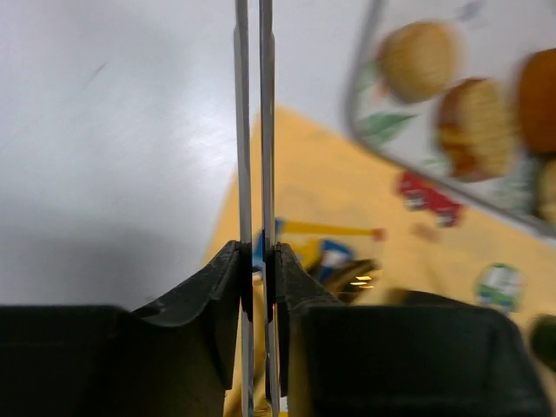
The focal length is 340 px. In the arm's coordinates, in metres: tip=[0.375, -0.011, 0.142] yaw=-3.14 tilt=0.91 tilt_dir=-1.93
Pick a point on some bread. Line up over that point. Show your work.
Bread: pixel (475, 130)
Going straight down, the gripper lands at: (197, 224)
Error right in the image: about 0.268 m
Error up in the image: about 0.088 m
Image right, in the arm's axes = (cos(yaw), sin(yaw)) = (cos(-3.14), sin(-3.14)) = (-1.000, -0.002)
Image up, in the arm's axes = (-sin(yaw), cos(yaw)) = (0.002, -1.000)
Move = error right * image right + error up * image up = 0.268 * (-1.000, -0.002) + 0.088 * (0.002, -1.000) = (-0.268, -0.089) m
Goal = tip + move = (0.375, -0.011) + (-0.268, -0.089) = (0.107, -0.100) m
Distance to move = sqrt((-0.268)^2 + (-0.089)^2) = 0.282 m
Already lined up (within 0.02 m)? 0.282 >= 0.02, so no
